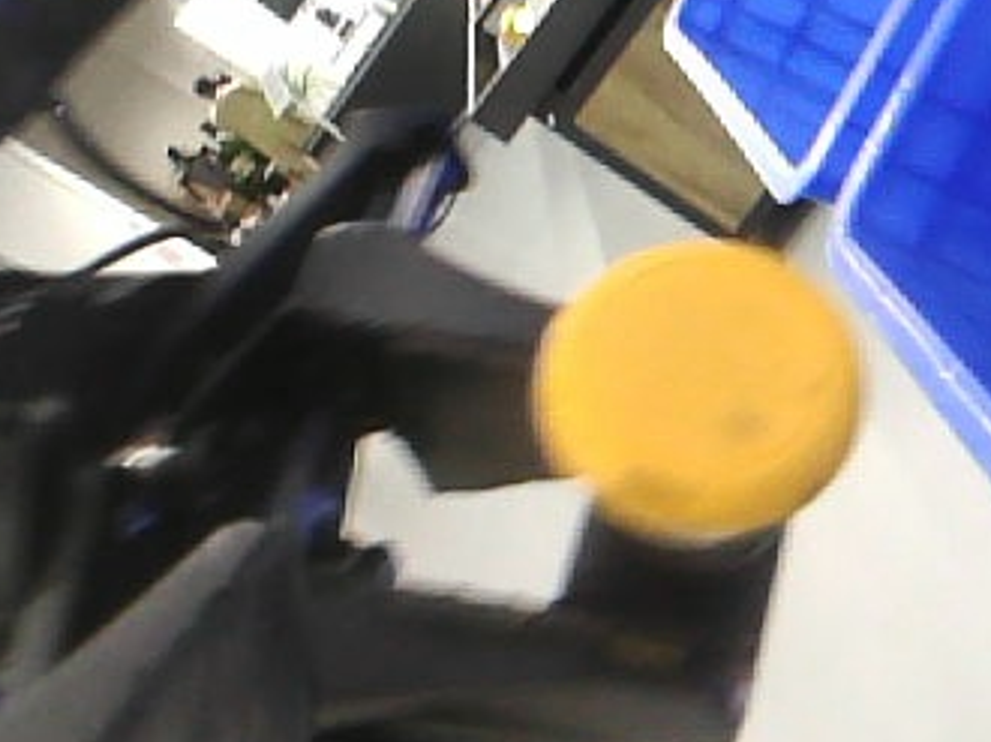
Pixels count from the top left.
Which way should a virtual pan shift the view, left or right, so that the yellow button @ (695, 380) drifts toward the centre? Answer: Right
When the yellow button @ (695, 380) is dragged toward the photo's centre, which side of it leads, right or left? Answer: Left
